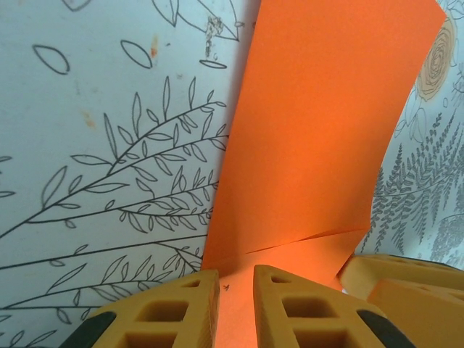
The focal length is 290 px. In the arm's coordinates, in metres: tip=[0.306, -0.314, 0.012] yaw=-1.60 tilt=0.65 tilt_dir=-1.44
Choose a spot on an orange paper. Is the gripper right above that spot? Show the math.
Orange paper: at (334, 65)
Where the gripper would land: (228, 274)
Offset right in the image ≈ 0.044 m
Offset up in the image ≈ 0.065 m
Image right, in the arm's axes = (cos(yaw), sin(yaw)) = (cos(-1.60), sin(-1.60)) = (-0.029, -1.000)
Image up, in the arm's axes = (-sin(yaw), cos(yaw)) = (1.000, -0.029)
Move = offset right × image right + offset up × image up = 0.044 × (-0.029, -1.000) + 0.065 × (1.000, -0.029) = (0.064, -0.046) m
Target = tip + move = (0.306, -0.314) + (0.064, -0.046) = (0.370, -0.360) m
Length of the move = √(0.064² + (-0.046)²) = 0.079 m
Lined up (within 0.02 m)? 0.079 ≥ 0.02, so no
